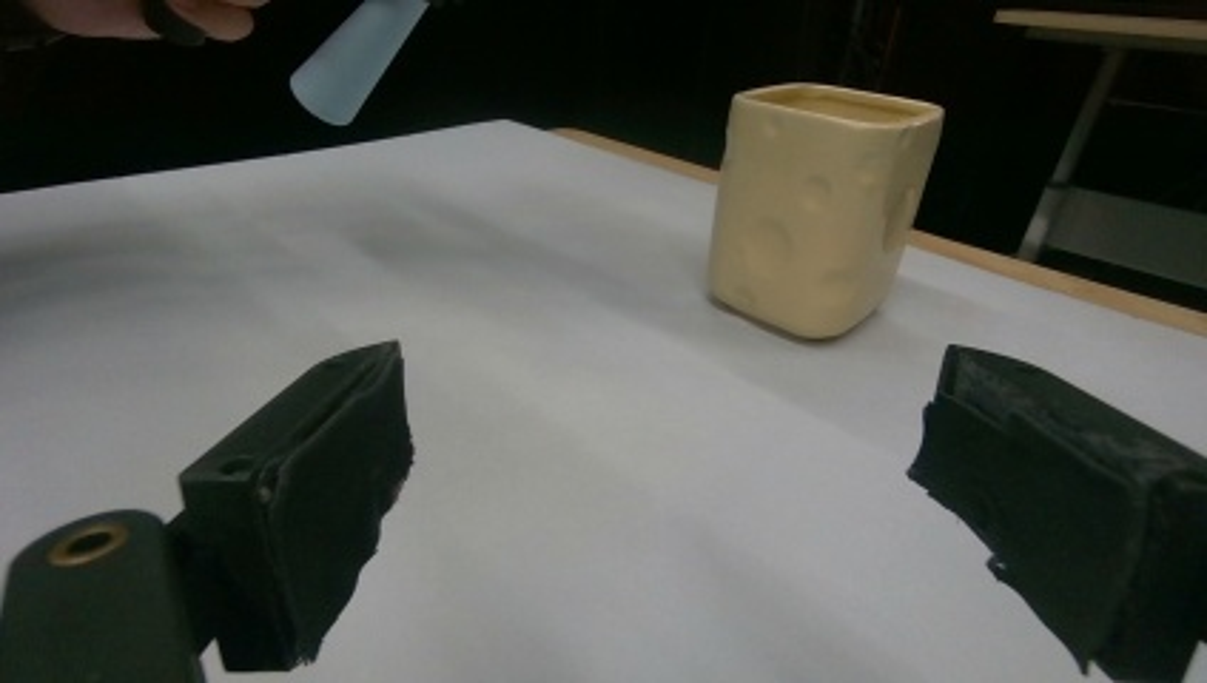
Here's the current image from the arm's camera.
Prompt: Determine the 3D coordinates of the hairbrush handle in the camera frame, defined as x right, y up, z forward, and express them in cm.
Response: (-11.1, 12.5, 27.2)

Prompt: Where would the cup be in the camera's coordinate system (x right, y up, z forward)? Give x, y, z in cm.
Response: (9.8, 6.0, 28.1)

